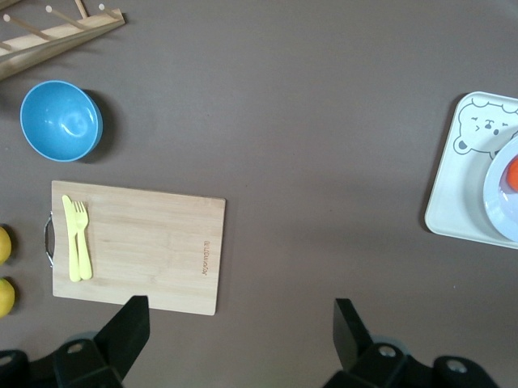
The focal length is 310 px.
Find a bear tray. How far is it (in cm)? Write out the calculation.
Position in the image: (452, 206)
Opposite edges: (469, 239), (496, 94)
Span in the image = √((496 - 469)² + (239 - 94)²) = 147 px
True span ≈ 26.9 cm
Distance from the camera = focal length × true span / span in the image = 310 × 26.9 / 147 = 56.7 cm
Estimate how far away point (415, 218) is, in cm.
60.0
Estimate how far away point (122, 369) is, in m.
0.124
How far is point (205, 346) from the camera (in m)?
0.650
